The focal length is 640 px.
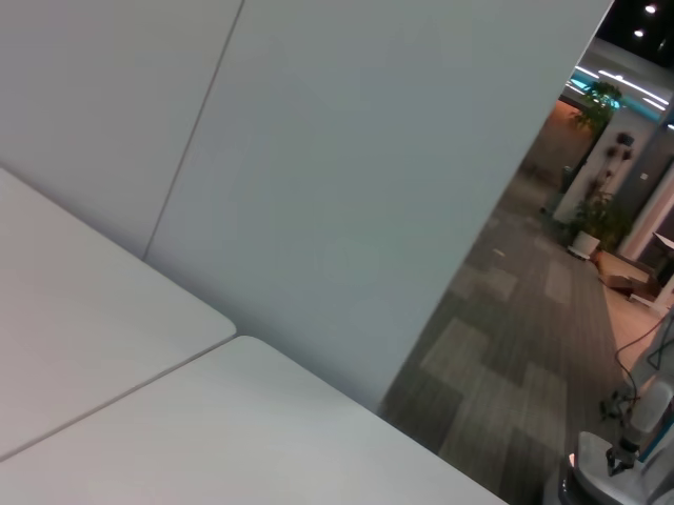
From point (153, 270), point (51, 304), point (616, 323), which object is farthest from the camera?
point (616, 323)

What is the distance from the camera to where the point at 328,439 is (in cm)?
70.2

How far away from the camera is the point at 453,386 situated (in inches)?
103.66

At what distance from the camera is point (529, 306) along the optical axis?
4.134m

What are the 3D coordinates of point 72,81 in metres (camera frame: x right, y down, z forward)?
(-0.348, -0.235, 0.874)

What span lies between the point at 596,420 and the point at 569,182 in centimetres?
395.3

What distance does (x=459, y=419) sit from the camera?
2418 mm

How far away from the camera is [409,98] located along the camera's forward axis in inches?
28.45

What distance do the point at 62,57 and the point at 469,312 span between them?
2947 millimetres

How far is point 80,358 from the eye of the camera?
2.105ft

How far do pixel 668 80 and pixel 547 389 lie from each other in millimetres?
4310

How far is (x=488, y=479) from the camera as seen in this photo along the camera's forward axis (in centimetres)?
213.4

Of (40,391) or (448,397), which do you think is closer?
(40,391)

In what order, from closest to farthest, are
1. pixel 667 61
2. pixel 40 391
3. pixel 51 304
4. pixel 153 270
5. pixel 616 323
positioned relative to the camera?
pixel 40 391, pixel 51 304, pixel 153 270, pixel 616 323, pixel 667 61

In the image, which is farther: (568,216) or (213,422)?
(568,216)

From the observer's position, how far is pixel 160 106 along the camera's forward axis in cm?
83.7

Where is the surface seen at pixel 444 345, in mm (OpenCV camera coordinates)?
(533, 420, 2979)

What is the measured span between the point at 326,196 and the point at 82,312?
31.0 cm

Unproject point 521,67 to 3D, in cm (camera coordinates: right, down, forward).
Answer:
(20.0, -19.6, 67.5)

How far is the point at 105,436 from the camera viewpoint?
1.847ft

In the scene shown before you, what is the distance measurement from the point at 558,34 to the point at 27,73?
2.266ft

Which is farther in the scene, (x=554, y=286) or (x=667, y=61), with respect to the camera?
(x=667, y=61)

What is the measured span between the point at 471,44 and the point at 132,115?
446 mm
